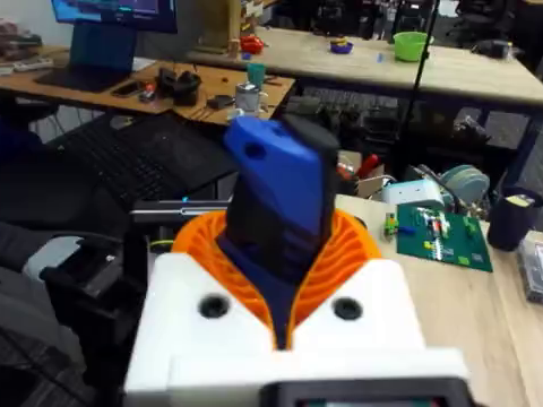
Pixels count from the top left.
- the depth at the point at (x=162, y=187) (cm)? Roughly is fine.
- Roughly 92 cm.
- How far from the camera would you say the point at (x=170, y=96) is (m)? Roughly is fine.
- I'd estimate 1.65 m.
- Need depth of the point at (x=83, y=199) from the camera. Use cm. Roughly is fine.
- The camera is 150 cm from the point at (x=83, y=199).
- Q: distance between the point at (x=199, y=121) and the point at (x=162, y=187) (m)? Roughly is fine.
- About 0.62 m, straight-line.
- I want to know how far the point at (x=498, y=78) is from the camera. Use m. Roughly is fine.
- The depth is 2.25 m.
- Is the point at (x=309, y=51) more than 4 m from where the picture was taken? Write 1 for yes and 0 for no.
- 0
